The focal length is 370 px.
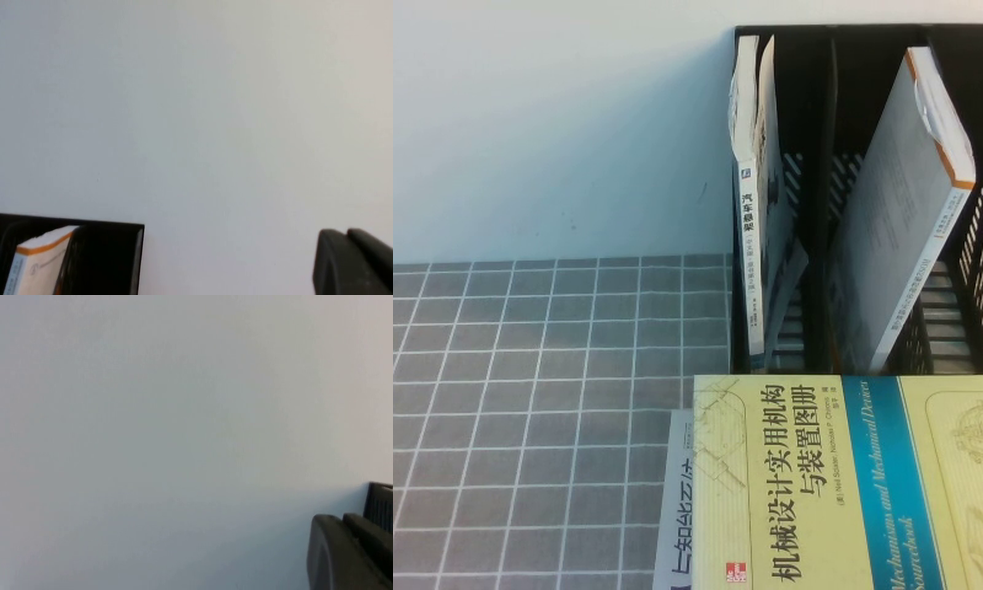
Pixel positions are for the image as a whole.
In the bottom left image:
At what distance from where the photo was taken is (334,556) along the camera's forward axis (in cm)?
8.5

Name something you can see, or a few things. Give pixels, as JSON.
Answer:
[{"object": "stand", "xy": [382, 503]}]

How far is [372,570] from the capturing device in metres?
0.079

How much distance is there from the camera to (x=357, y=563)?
0.081 meters

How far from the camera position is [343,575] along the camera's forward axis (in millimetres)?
77
